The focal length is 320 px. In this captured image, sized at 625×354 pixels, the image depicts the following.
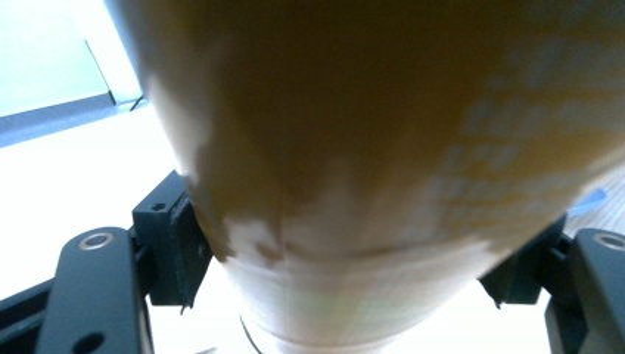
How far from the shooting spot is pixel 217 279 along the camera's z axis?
0.796ft

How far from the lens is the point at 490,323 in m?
0.224

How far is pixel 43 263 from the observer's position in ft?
0.809

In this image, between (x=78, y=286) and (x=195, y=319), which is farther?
(x=195, y=319)

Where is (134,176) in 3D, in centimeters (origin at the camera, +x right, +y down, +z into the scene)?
(-17.7, 0.0, 32.0)

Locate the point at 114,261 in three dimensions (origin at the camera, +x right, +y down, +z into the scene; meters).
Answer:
(-0.039, 0.017, 0.063)

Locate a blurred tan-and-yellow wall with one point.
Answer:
(369, 148)

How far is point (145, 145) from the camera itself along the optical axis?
354 mm

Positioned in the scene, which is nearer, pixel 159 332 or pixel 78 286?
pixel 78 286

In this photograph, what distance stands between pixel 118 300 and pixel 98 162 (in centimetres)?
33.6

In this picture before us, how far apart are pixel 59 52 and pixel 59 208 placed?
58.57 inches

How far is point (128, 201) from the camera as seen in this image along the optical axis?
295 millimetres

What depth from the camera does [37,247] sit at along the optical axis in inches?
10.09

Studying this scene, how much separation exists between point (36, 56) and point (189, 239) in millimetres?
1677

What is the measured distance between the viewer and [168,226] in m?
0.073

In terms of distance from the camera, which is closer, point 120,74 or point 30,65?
point 30,65

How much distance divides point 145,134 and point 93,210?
0.371ft

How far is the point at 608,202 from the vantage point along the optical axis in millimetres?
314
